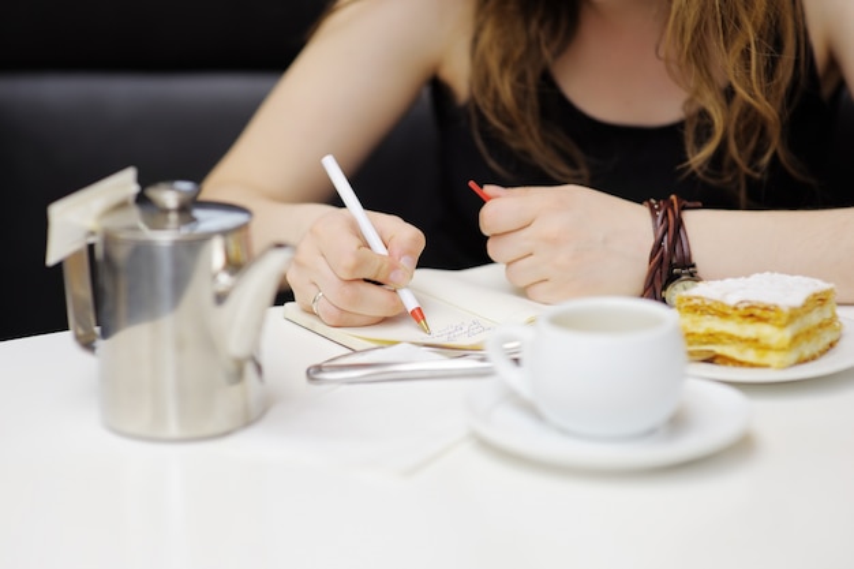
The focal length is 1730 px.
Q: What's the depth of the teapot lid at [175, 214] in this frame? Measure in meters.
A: about 0.930 m
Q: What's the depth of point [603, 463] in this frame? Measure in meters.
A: about 0.897 m
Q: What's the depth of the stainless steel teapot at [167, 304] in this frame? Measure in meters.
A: about 0.919 m
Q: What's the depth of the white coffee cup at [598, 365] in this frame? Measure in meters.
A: about 0.892 m
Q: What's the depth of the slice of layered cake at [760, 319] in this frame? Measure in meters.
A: about 1.037 m
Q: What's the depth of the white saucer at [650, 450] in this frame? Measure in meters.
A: about 0.903 m
